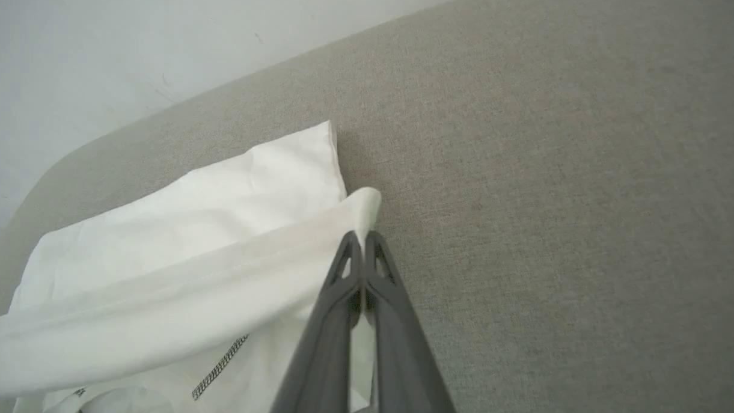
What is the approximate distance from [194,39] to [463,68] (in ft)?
1.58

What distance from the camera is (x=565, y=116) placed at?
203mm

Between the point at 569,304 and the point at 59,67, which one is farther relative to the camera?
the point at 59,67

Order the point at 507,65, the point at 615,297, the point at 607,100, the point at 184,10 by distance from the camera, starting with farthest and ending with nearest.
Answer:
the point at 184,10, the point at 507,65, the point at 607,100, the point at 615,297

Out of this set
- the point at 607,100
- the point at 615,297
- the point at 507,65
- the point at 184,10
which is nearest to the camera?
the point at 615,297

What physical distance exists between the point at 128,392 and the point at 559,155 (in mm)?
339

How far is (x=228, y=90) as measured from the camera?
1.292 feet

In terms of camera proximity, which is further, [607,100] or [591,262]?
[607,100]

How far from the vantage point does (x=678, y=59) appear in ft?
0.67

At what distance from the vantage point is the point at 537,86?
224 mm

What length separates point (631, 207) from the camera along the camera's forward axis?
161 mm

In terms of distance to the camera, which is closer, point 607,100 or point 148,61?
point 607,100

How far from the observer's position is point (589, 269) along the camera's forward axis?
15.4cm

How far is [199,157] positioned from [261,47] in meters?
0.31

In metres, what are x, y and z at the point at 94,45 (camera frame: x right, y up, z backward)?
(-0.485, 0.285, -0.490)

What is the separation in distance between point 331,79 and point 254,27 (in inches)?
11.11

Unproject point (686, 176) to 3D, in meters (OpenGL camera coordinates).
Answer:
(0.182, 0.017, -0.160)

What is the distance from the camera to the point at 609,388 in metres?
0.13

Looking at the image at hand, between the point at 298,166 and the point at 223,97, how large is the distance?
0.813 feet

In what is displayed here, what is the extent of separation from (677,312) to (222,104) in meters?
0.45

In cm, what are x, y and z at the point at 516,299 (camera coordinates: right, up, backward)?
(8.0, -5.0, -15.9)

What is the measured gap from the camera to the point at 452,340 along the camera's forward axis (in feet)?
0.53

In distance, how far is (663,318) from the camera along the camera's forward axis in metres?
0.14
